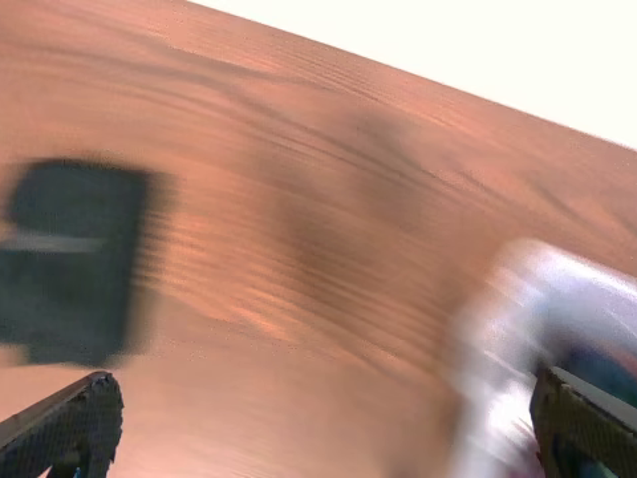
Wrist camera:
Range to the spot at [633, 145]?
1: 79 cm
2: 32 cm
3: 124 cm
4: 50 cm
4
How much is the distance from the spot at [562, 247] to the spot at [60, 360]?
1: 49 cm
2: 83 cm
1
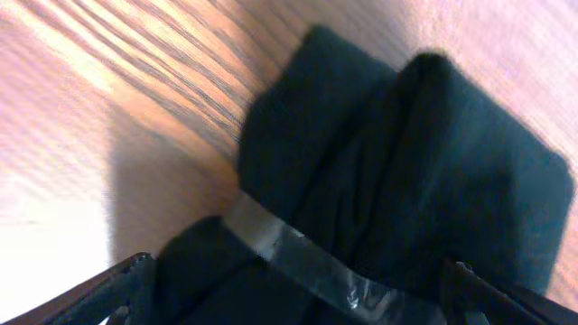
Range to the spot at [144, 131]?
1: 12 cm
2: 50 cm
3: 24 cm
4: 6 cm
1
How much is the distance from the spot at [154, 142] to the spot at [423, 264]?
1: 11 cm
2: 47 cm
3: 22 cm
1
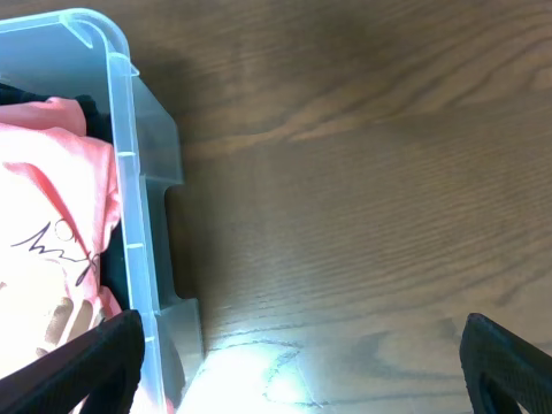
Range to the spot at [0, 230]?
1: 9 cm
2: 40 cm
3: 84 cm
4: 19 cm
4
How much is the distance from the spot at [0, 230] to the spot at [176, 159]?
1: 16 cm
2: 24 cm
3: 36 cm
1
